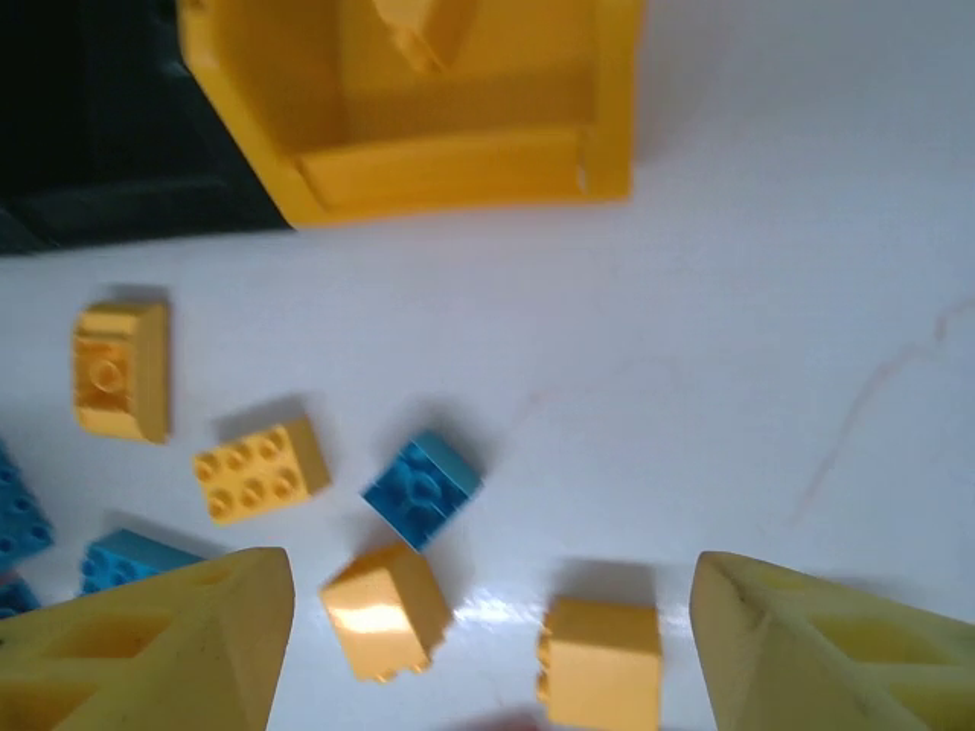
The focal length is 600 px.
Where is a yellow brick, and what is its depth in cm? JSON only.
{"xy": [599, 658], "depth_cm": 20.4}
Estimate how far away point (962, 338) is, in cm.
19.8
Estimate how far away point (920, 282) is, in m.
0.20
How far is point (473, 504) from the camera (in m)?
0.24
